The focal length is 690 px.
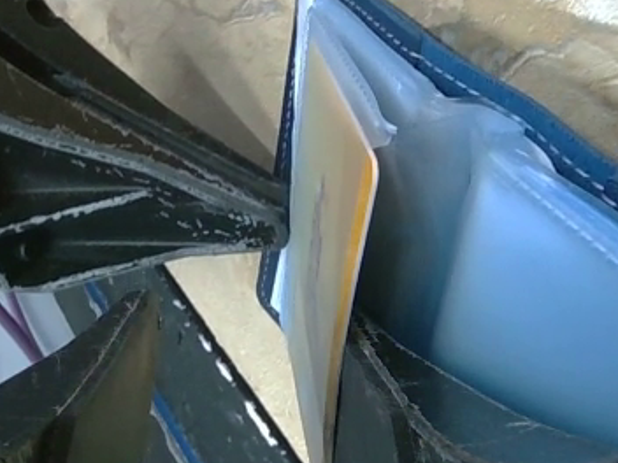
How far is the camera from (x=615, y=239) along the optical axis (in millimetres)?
97

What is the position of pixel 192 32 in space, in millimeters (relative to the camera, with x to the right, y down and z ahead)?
(-36, -61, 209)

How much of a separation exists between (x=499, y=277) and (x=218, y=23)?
123 millimetres

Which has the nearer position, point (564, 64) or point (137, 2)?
point (564, 64)

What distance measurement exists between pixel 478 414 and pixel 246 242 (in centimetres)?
10.1

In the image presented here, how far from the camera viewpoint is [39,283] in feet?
0.601

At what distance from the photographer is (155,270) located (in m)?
0.268

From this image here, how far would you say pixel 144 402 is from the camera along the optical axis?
13.0cm

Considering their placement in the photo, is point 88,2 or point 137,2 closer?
point 137,2

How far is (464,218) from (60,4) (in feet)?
0.794

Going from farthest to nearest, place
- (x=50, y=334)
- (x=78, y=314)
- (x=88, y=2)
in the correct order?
(x=50, y=334)
(x=78, y=314)
(x=88, y=2)

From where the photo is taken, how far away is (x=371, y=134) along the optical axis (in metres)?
0.108

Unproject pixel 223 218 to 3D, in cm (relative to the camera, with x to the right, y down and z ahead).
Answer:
(-2.1, -0.3, 17.0)

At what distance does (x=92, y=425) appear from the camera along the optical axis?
0.086 metres

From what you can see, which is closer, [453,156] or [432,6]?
[453,156]

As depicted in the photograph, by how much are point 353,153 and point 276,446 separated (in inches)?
5.67

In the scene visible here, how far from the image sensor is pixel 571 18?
11.6cm

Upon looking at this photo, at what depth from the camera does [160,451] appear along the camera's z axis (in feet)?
0.972

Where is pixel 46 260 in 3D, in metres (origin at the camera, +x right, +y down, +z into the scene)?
(-0.072, 0.008, 0.184)

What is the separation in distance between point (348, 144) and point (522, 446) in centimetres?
5.7

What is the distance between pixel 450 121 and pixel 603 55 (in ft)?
0.086

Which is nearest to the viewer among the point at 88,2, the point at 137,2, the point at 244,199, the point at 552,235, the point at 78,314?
the point at 552,235

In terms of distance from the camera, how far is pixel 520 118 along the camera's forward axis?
114mm
